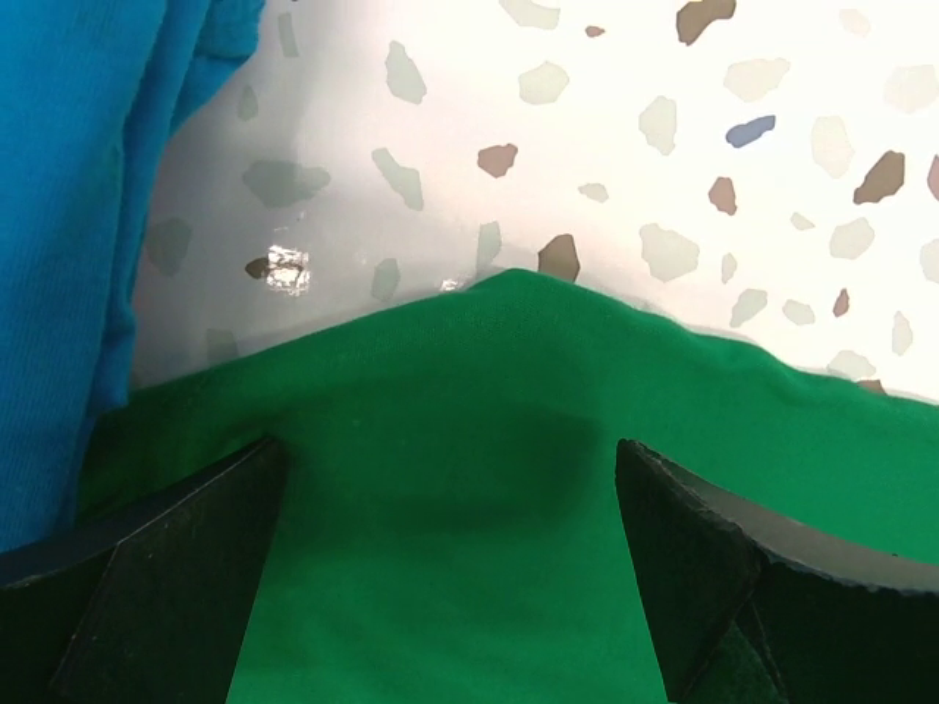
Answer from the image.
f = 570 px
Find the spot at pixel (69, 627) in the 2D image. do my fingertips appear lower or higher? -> higher
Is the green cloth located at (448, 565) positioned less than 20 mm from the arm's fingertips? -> no
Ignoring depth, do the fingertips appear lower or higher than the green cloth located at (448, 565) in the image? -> higher
